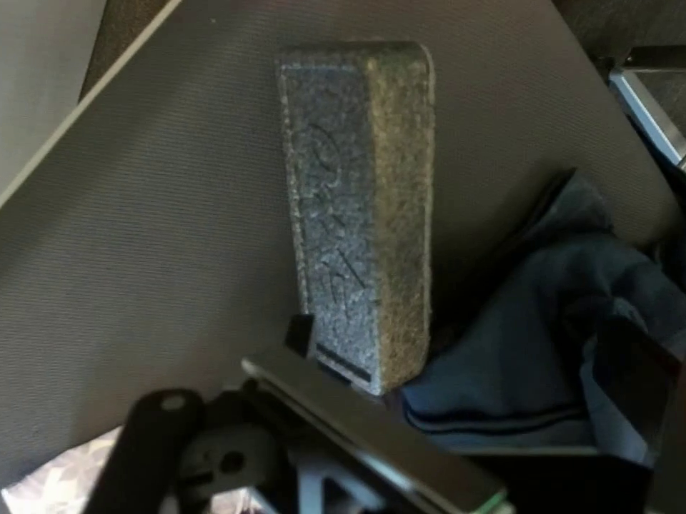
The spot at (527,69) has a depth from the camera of 22.1cm.
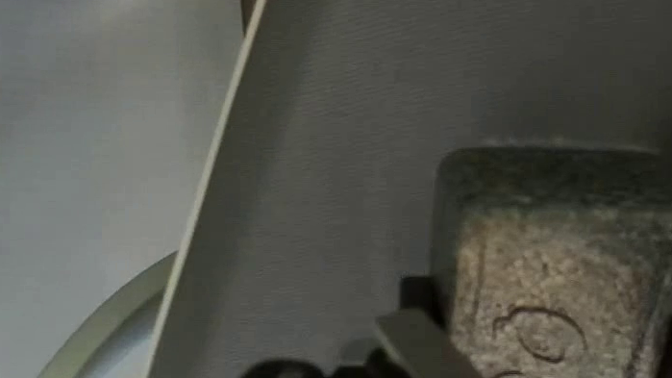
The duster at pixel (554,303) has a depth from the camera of 14.1cm.
